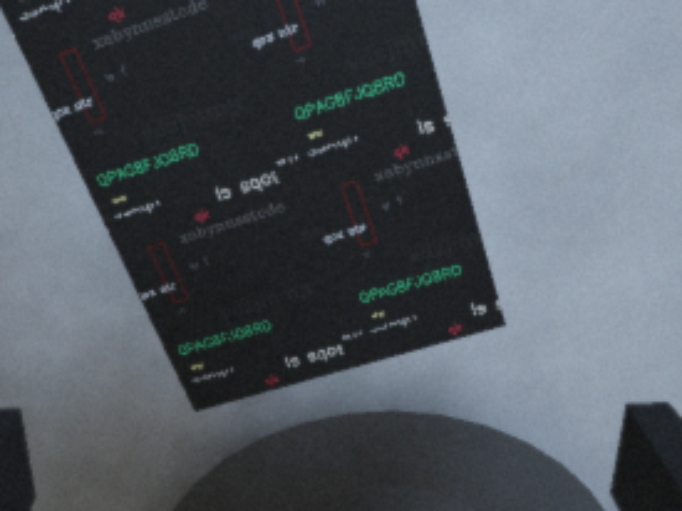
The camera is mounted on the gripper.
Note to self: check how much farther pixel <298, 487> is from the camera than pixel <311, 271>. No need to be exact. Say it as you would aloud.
Seventy millimetres.

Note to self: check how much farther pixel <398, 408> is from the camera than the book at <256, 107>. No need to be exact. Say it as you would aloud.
Eighty-eight millimetres.

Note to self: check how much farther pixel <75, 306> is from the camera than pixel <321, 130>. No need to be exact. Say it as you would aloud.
Sixty-two millimetres.

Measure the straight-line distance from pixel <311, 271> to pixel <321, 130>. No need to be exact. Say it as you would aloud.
Forty-nine millimetres.

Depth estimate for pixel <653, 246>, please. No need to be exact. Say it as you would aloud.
Three hundred twenty-three millimetres.

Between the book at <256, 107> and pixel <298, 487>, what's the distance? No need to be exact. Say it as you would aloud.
One hundred seventy-two millimetres.

